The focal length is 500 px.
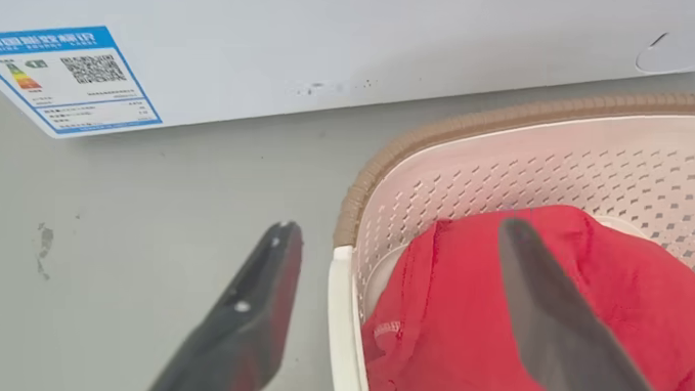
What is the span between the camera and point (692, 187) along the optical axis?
0.333 metres

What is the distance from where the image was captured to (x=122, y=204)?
1.364 feet

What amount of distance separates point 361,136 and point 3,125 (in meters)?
0.290

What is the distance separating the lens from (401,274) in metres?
0.345

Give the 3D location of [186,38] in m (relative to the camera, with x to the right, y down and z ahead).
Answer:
(-0.094, -0.093, 0.310)

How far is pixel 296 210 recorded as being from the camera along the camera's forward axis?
412 mm

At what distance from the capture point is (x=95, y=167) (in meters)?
0.425

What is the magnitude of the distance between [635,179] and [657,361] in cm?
12.9

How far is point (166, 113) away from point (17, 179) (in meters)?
0.139

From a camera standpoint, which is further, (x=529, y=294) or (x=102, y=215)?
(x=102, y=215)

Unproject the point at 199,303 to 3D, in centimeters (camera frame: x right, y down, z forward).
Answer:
(-11.0, 8.1, 38.9)

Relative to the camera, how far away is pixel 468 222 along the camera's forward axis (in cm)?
36.1

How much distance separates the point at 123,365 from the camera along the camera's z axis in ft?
1.229

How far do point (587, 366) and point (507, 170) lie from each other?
0.271 meters

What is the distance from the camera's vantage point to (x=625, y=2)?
32.4cm

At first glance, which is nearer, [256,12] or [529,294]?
[529,294]

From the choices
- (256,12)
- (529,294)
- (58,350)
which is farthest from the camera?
(58,350)

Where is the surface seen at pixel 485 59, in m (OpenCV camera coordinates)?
(0.105, -0.103, 0.373)

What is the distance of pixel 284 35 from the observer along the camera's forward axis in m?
0.319

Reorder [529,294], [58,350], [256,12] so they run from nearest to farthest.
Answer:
[529,294] < [256,12] < [58,350]

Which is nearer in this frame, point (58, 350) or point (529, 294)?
point (529, 294)

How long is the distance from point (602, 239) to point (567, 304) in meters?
0.305

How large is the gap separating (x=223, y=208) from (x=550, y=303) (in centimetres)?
36.5
